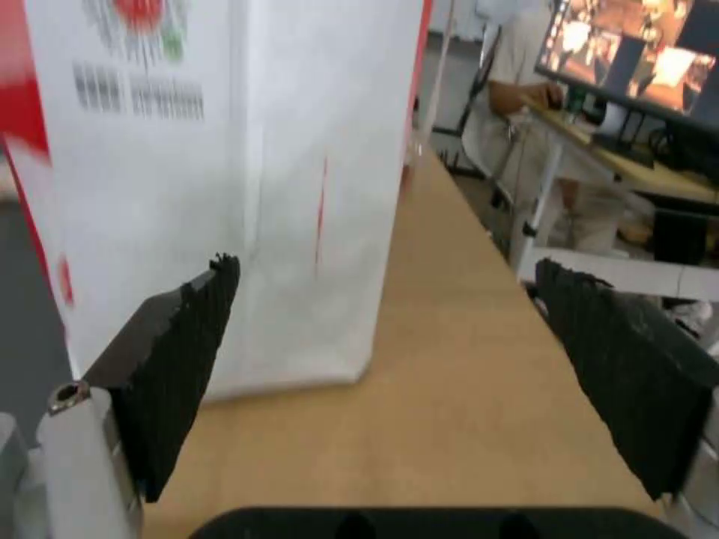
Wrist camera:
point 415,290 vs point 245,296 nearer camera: point 245,296
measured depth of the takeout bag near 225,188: 20.7 centimeters
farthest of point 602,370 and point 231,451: point 231,451
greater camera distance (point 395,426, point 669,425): point 395,426
